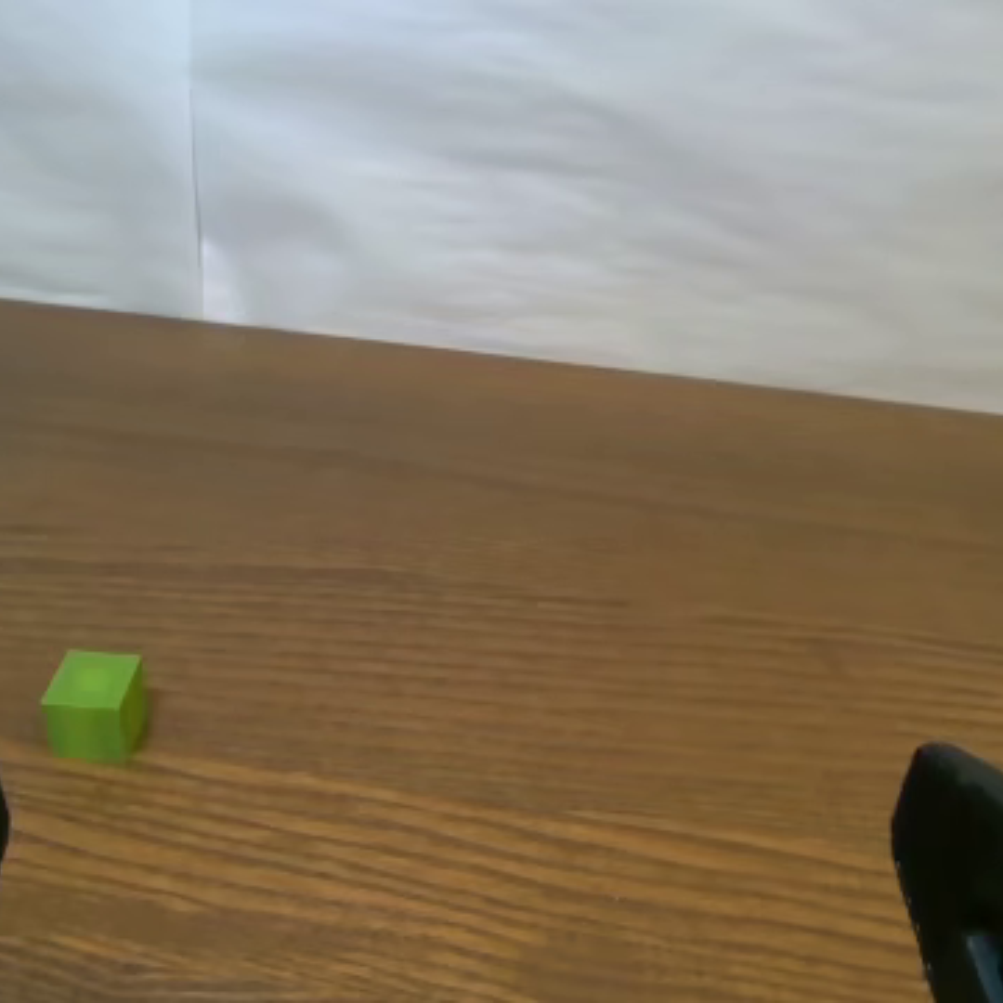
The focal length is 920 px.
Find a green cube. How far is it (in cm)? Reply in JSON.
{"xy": [93, 700], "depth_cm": 30.7}
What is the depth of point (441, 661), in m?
0.371
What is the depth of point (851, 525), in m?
0.484
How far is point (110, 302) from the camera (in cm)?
64.6
